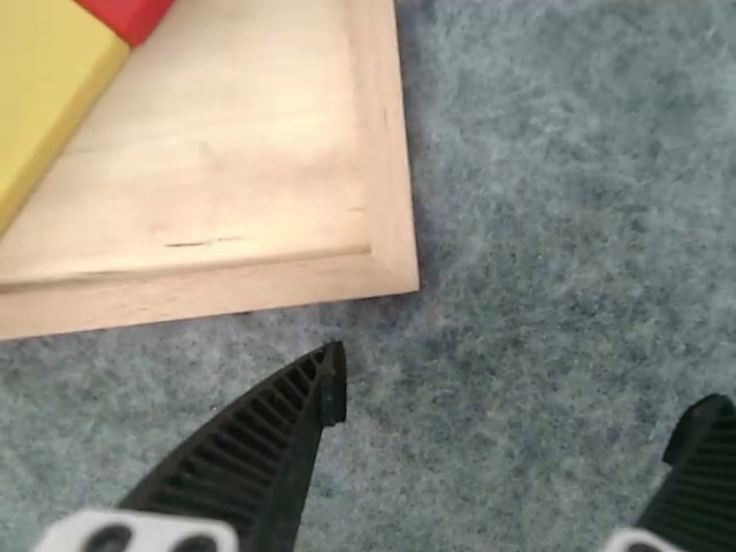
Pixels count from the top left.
| pixel [385, 508] camera range | 141 millimeters |
| straight-line distance pixel [385, 508] to pixel [162, 213] | 96 millimeters |
| depth to pixel [146, 277] | 126 millimeters |
